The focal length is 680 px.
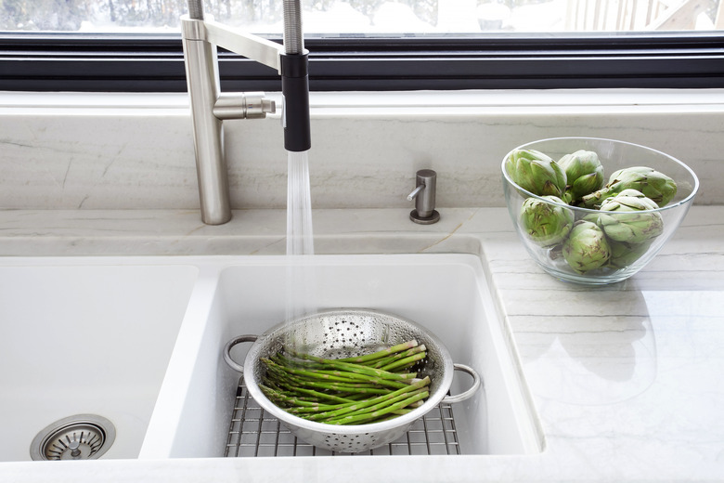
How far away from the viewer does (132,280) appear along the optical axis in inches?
42.2

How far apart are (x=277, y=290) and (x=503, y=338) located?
37cm

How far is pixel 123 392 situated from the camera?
1.10 m

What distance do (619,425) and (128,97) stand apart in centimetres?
95

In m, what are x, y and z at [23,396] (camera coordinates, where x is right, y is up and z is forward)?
(-0.54, -0.25, 1.08)

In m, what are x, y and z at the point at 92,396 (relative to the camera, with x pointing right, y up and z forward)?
(-0.43, -0.25, 1.09)

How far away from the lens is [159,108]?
3.75 feet

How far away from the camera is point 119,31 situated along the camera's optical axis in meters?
1.28

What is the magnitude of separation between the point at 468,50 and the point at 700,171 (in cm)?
47

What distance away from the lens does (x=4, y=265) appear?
41.8 inches

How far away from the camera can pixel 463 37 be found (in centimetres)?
128

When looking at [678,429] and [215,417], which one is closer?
[678,429]

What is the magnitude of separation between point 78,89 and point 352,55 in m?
0.50

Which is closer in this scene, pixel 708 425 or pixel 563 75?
pixel 708 425

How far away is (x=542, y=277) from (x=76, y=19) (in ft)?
3.16

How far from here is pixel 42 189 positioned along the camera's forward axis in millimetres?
1150

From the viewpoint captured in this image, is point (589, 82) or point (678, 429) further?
point (589, 82)

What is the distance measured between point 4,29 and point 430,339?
982 millimetres

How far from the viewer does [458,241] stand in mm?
1101

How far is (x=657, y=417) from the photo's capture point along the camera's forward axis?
74 cm

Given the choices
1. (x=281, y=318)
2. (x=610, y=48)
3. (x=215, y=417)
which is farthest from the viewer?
(x=610, y=48)

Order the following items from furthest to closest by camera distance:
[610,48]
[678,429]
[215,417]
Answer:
1. [610,48]
2. [215,417]
3. [678,429]

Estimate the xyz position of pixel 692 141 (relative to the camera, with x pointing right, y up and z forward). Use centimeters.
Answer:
(56, 17, 115)
